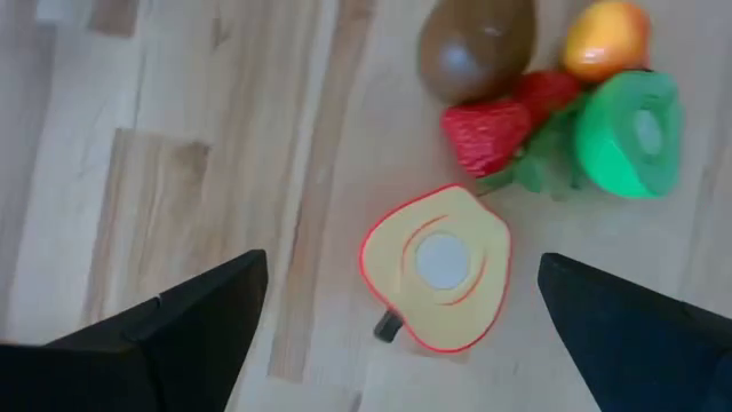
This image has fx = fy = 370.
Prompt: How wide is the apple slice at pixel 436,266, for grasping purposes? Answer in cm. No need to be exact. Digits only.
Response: 6

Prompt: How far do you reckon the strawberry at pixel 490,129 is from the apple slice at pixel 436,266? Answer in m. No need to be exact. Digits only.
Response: 0.05

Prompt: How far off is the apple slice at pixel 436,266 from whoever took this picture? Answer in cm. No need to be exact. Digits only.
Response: 14

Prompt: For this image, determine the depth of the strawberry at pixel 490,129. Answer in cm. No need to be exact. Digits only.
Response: 14

